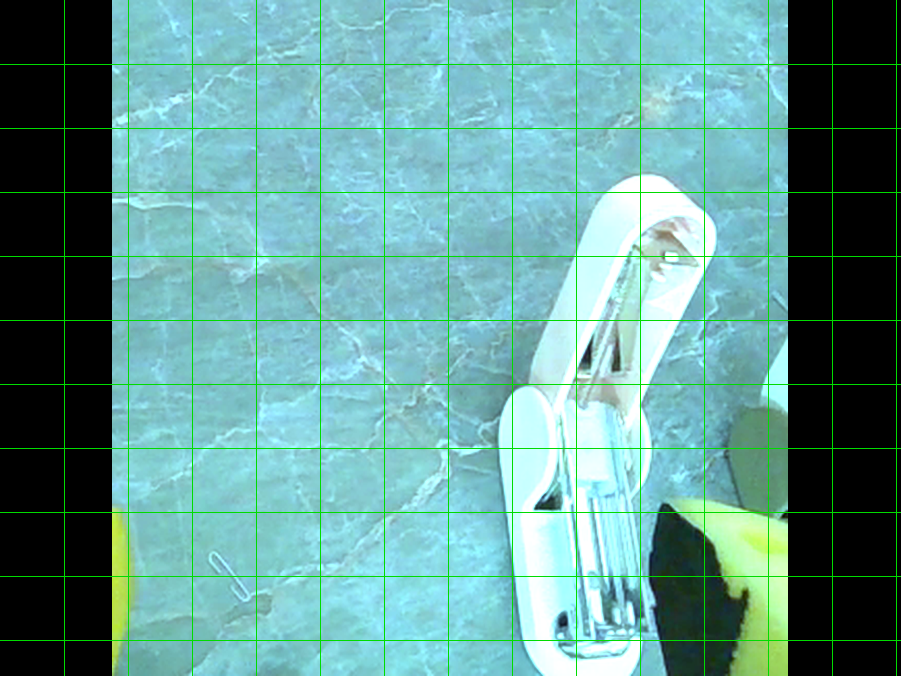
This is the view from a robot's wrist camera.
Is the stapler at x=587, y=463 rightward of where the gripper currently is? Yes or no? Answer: yes
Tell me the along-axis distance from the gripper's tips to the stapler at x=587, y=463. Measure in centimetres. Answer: Looks like 8.0 centimeters.
